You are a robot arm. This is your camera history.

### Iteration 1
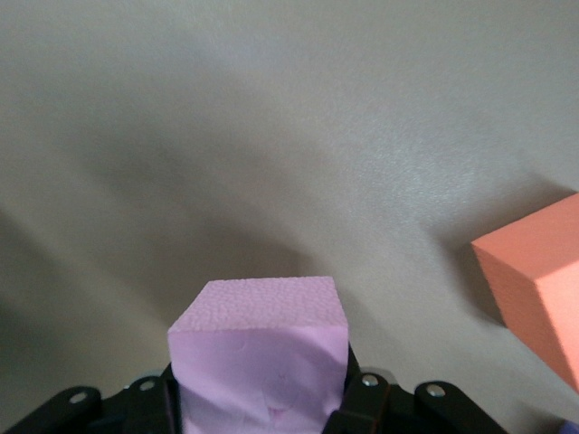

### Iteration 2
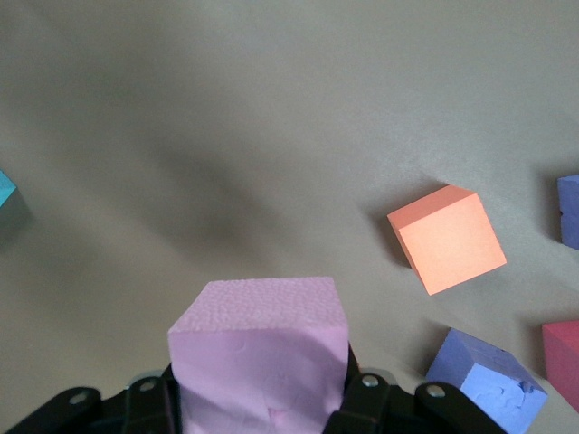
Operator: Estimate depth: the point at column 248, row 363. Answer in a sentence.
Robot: It's about 10.9 cm away.
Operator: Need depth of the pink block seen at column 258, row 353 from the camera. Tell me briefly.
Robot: About 10.8 cm.
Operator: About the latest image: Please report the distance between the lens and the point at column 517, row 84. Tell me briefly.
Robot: About 28.9 cm from the camera.
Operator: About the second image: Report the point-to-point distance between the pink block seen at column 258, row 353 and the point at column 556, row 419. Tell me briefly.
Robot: Estimated: 38.6 cm.
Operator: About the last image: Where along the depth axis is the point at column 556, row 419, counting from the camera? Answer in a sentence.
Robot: I'd estimate 33.9 cm.
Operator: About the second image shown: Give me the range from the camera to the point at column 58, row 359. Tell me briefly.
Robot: 38.7 cm from the camera.
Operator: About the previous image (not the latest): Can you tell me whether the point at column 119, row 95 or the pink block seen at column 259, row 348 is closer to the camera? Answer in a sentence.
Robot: It looks like the pink block seen at column 259, row 348 is nearer.
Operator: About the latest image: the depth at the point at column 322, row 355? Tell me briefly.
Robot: 10.9 cm from the camera.
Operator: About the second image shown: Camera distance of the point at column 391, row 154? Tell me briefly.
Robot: Roughly 31.0 cm.
